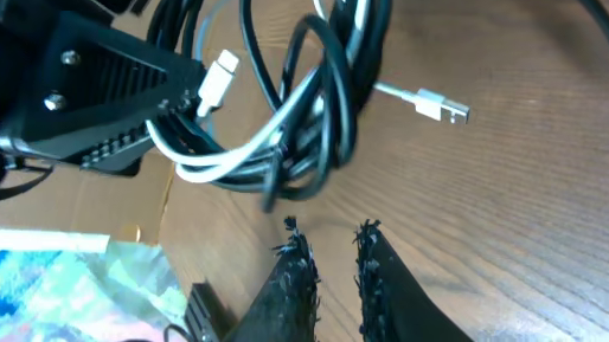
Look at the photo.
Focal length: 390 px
- I need to line up with the white plug at (219, 76). How far sideways? Answer in a sentence.
- I need to move sideways to line up with the white plug at (219, 76), and the move is 4.2 centimeters left.
- How far does the arm still need to advance before the fingertips are even with the white plug at (219, 76)? Answer in a sentence.
- Along the gripper's pointing direction, the white plug at (219, 76) lies ahead of the fingertips by 7.8 centimeters.
